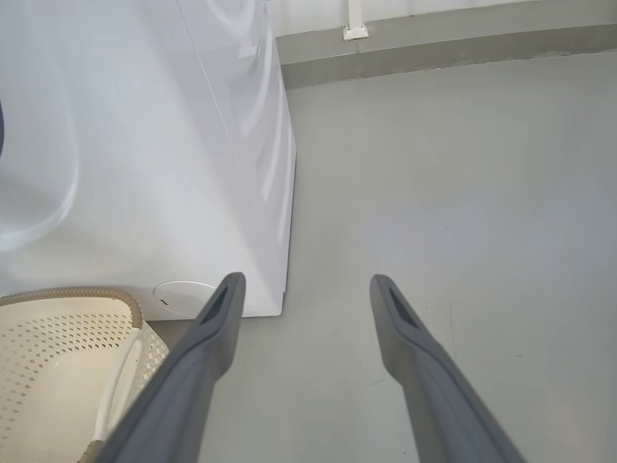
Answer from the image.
<question>Between the surface at [337, 104] and the surface at [586, 341], how far is it? Use a full sentence.</question>
<answer>The actual distance between the surface at [586, 341] and the surface at [337, 104] is close to 693 mm.</answer>
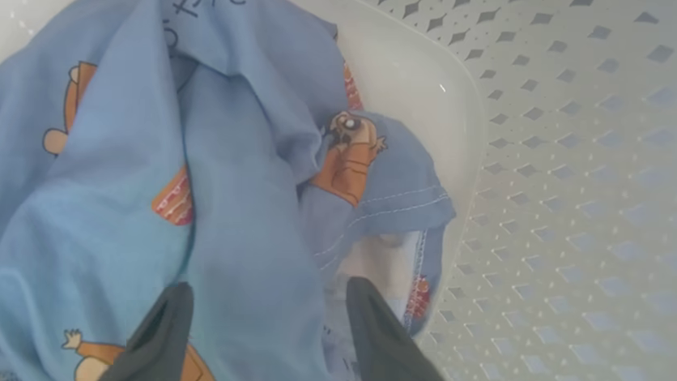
<question>Between the surface at [491, 193] and the surface at [389, 61], how far is it? Use a full sentence.</question>
<answer>The actual distance between the surface at [389, 61] and the surface at [491, 193] is close to 74 mm.</answer>
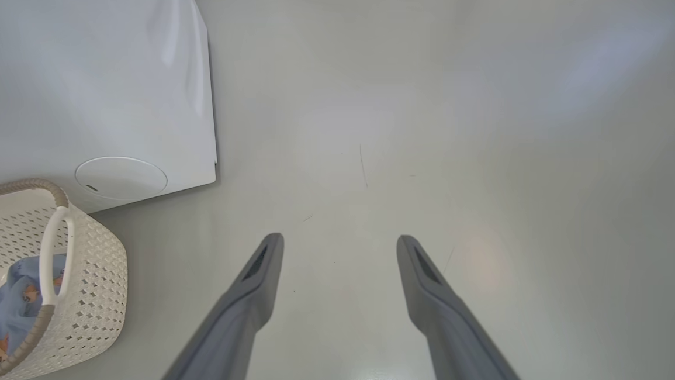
<question>Between the surface at [90, 110] and the surface at [12, 206], how far is it? Use a full sentence.</question>
<answer>The actual distance between the surface at [12, 206] and the surface at [90, 110] is close to 202 mm.</answer>
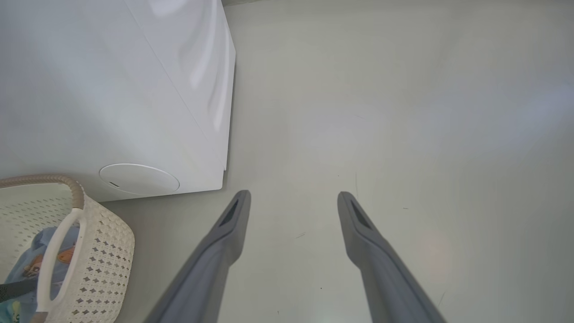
<question>Between the surface at [96, 273] and the surface at [491, 77], how far is it? Use a full sentence.</question>
<answer>The actual distance between the surface at [491, 77] and the surface at [96, 273] is close to 786 mm.</answer>
